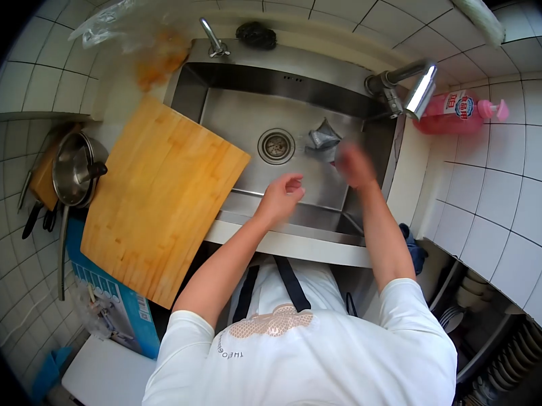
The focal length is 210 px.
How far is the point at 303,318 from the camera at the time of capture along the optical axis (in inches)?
11.05

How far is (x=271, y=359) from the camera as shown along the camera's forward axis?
0.679 feet

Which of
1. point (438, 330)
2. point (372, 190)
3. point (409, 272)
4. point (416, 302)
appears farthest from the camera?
point (372, 190)

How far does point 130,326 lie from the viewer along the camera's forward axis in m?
0.545

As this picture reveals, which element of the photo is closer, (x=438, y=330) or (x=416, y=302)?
(x=438, y=330)

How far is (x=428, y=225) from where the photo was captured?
0.411 meters

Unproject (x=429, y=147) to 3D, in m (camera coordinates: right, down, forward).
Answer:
(0.419, -0.154, 0.425)

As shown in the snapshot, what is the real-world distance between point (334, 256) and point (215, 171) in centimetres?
35.4

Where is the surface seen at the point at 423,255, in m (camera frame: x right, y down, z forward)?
(0.446, 0.152, 0.478)

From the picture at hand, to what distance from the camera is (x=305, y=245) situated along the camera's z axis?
49.9 cm

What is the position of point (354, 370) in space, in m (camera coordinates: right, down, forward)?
(0.092, 0.193, 0.167)

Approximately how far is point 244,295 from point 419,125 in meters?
0.619

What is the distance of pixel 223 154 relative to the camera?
0.441m

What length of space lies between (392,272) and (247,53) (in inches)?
22.38

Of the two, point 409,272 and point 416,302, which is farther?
point 409,272

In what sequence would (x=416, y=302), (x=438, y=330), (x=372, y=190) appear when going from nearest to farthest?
(x=438, y=330) < (x=416, y=302) < (x=372, y=190)

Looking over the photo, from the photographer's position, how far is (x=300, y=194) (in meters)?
0.404

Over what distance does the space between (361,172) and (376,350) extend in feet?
1.163

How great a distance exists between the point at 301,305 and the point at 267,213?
0.650ft

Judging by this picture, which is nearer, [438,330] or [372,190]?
[438,330]

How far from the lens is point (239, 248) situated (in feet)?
1.115

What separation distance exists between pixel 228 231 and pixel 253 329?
0.829 feet

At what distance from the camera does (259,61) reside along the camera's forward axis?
0.399m
